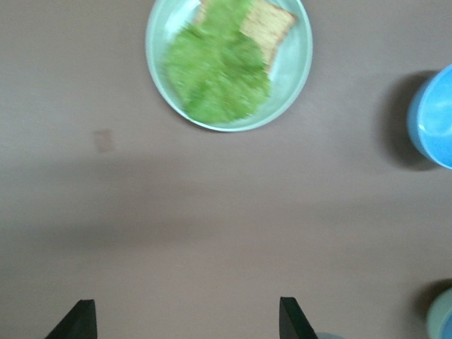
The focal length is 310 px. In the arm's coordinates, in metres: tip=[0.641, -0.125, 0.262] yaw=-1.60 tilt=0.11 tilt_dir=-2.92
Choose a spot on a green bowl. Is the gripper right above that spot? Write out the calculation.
Green bowl: pixel (175, 9)
Where the gripper would land: (195, 193)
Error right in the image ≈ -0.019 m
Error up in the image ≈ 0.235 m
Image right, in the arm's axes = (cos(yaw), sin(yaw)) = (cos(-1.60), sin(-1.60)) = (-0.029, -1.000)
Image up, in the arm's axes = (-sin(yaw), cos(yaw)) = (1.000, -0.029)
Move = error right × image right + error up × image up = -0.019 × (-0.029, -1.000) + 0.235 × (1.000, -0.029) = (0.236, 0.012) m
Goal = tip + move = (0.641, -0.125) + (0.236, 0.012) = (0.877, -0.113) m
Length of the move = √(0.236² + 0.012²) = 0.236 m
Lined up (within 0.02 m)? 0.236 ≥ 0.02, so no
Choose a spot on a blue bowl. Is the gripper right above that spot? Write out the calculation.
Blue bowl: pixel (434, 115)
Where the gripper would land: (195, 193)
Error right in the image ≈ 0.318 m
Error up in the image ≈ 0.100 m
Image right, in the arm's axes = (cos(yaw), sin(yaw)) = (cos(-1.60), sin(-1.60)) = (-0.029, -1.000)
Image up, in the arm's axes = (-sin(yaw), cos(yaw)) = (1.000, -0.029)
Move = error right × image right + error up × image up = 0.318 × (-0.029, -1.000) + 0.100 × (1.000, -0.029) = (0.091, -0.321) m
Goal = tip + move = (0.641, -0.125) + (0.091, -0.321) = (0.732, -0.446) m
Length of the move = √(0.091² + (-0.321)²) = 0.334 m
Lined up (within 0.02 m)? 0.334 ≥ 0.02, so no
